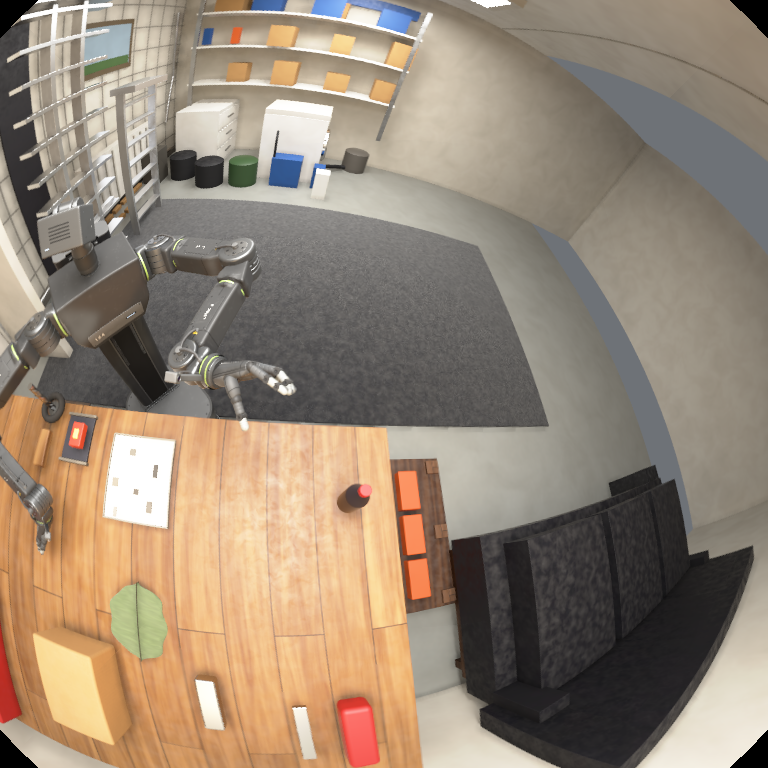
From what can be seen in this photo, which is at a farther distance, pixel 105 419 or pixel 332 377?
pixel 332 377

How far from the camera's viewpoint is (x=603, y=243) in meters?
4.650

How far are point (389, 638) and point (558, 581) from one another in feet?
2.943

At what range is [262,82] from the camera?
95.20 inches

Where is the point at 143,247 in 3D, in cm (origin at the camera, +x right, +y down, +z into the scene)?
(-65.8, -37.3, 61.5)

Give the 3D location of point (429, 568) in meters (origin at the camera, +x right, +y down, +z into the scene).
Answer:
(0.252, 1.022, 1.506)

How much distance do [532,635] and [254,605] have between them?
1.184 metres

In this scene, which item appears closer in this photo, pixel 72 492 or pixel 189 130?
pixel 72 492

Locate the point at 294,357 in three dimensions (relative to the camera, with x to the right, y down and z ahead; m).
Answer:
(-0.601, -0.178, 2.028)

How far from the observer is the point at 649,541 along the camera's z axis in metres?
1.366

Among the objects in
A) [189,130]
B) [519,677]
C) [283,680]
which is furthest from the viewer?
[189,130]

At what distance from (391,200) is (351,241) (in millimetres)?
1355

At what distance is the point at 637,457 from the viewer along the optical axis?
2.797 meters

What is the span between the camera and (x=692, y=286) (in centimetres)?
296.7

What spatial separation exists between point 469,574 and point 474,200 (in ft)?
18.044

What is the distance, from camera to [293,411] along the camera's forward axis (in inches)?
72.55

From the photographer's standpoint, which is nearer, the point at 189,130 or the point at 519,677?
the point at 519,677

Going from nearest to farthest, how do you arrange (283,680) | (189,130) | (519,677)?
(283,680) → (519,677) → (189,130)

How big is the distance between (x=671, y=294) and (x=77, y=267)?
6268 millimetres

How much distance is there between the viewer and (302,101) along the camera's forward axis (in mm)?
3001

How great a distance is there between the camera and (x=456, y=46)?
233.4 cm

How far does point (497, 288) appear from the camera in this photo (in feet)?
10.755

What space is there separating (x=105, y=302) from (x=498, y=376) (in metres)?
2.635
